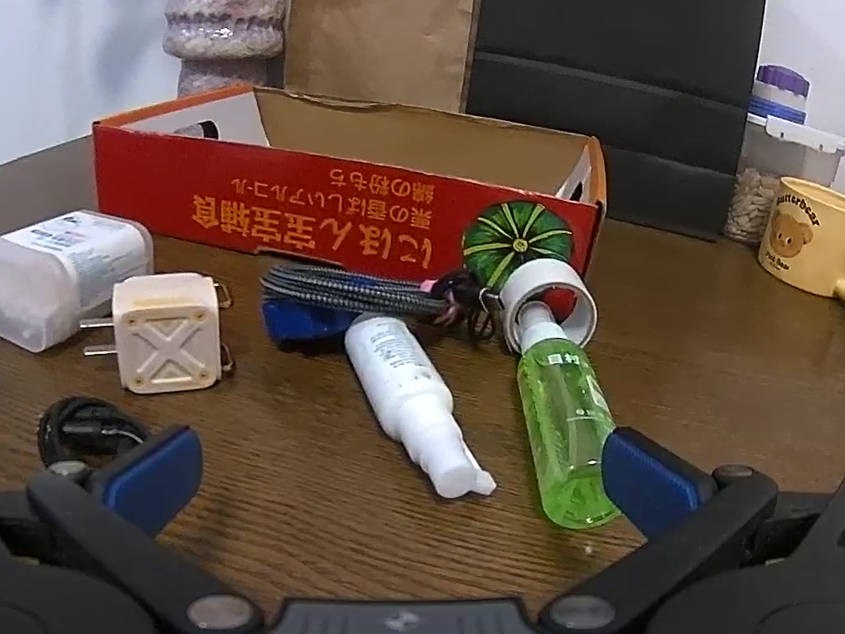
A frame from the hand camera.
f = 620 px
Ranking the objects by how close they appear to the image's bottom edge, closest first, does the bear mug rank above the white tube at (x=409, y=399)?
no
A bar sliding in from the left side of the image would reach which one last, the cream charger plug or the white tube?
the white tube
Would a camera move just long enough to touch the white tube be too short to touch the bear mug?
yes
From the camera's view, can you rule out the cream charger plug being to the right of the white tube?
yes
